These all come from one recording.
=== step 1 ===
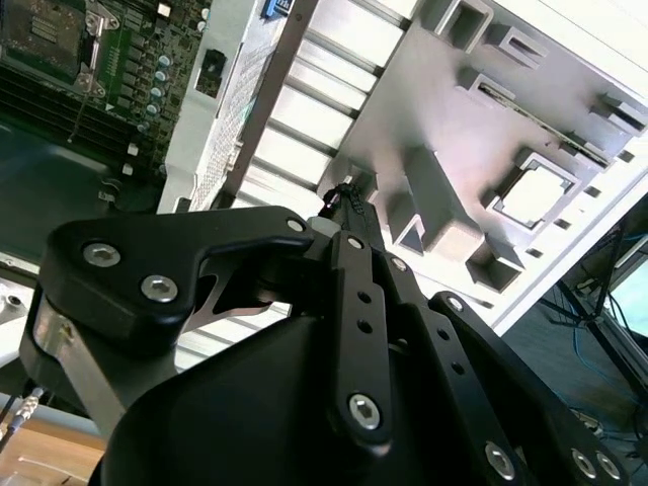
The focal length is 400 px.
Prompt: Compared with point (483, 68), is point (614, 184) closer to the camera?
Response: no

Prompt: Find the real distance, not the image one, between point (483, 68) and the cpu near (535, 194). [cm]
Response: 12.2 centimeters

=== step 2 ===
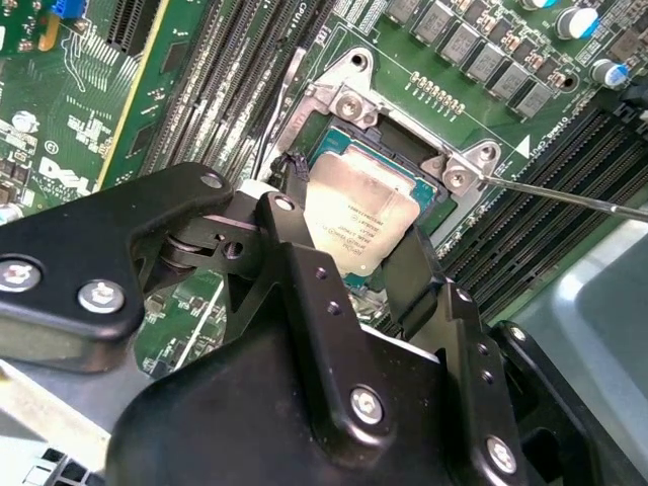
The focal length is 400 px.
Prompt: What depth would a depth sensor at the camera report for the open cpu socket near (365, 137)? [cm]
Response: 14.3 centimeters

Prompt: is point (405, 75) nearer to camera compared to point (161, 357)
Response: yes

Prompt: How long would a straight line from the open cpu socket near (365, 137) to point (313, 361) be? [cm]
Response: 9.6 centimeters

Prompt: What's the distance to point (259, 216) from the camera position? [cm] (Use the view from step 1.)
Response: 11.2 centimeters

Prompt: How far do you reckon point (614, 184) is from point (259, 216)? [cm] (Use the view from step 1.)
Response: 39.7 centimeters

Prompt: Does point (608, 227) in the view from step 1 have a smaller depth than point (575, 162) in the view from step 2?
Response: no

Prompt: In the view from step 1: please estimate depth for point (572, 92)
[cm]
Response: 32.8 centimeters

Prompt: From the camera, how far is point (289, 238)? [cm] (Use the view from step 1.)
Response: 10.9 centimeters

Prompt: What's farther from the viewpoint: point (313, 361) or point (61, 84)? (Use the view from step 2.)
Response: point (61, 84)

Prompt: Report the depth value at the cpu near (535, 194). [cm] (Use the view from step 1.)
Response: 36.0 centimeters

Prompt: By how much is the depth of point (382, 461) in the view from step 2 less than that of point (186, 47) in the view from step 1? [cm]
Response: 24.4 centimeters

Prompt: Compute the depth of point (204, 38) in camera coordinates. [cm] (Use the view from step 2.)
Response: 12.9 centimeters

